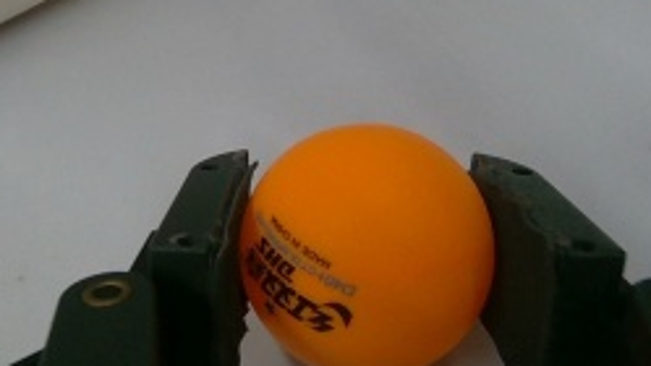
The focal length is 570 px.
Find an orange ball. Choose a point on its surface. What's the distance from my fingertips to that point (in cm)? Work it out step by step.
Where the fingertips would meet: pixel (347, 187), depth ≈ 11.2 cm
Orange ball: pixel (367, 226), depth ≈ 6.4 cm
Ahead = object depth - fingertip depth = 6.4 - 11.2 = -4.8 cm
Right of the fingertips ≈ -0.2 cm
Down from the fingertips ≈ 0.2 cm
Distance = √(ahead² + right² + down²) = √((-4.8)² + (-0.2)² + 0.2²) = 4.8 cm
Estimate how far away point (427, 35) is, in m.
0.150
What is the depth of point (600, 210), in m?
0.120
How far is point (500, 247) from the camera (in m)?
0.080
